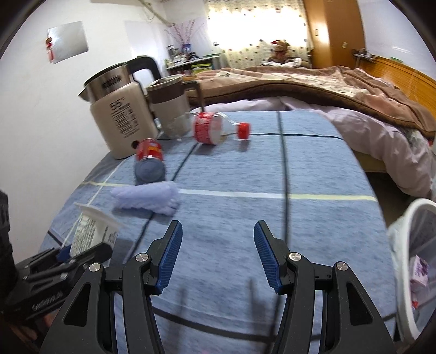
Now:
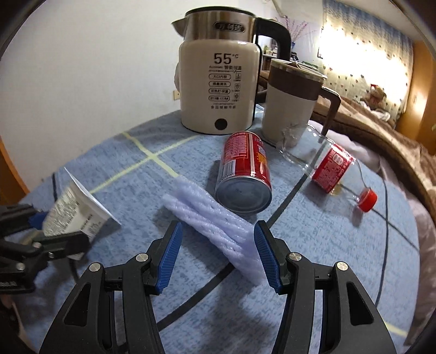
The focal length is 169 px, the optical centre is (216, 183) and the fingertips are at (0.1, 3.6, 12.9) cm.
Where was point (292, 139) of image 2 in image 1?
[179, 127]
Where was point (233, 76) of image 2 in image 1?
[127, 111]
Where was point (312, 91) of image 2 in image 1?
[177, 90]
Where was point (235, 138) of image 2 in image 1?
[138, 147]
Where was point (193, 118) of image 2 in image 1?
[118, 150]
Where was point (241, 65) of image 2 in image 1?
[128, 102]
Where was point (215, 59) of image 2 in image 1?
[111, 107]
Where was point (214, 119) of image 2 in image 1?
[130, 143]
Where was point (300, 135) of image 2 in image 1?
[183, 122]
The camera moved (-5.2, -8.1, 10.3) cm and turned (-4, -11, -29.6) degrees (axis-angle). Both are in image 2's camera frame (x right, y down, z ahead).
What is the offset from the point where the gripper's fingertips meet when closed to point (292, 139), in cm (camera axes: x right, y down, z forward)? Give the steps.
Match in image 1: (179, 127)
Lens distortion: too large to triangulate
Estimated depth ≈ 22.1 cm
Right of the camera ≈ 11.0 cm
Down from the camera ≈ -6.5 cm
From the fingertips = (right, down, depth) − fingertips = (11.0, -6.5, 22.1) − (0.1, 3.6, 12.9) = (10.9, -10.1, 9.2) cm
If I closed now, would that point be between the fingertips? no
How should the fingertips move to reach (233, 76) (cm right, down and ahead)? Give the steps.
Match in image 1: (127, 111)
Lens distortion: too large to triangulate
Estimated depth ≈ 20.4 cm
Right of the camera ≈ 2.3 cm
Down from the camera ≈ -15.3 cm
From the fingertips = (right, down, depth) − fingertips = (2.3, -15.3, 20.4) − (0.1, 3.6, 12.9) = (2.2, -18.9, 7.5) cm
If I closed now, would that point be between the fingertips? no
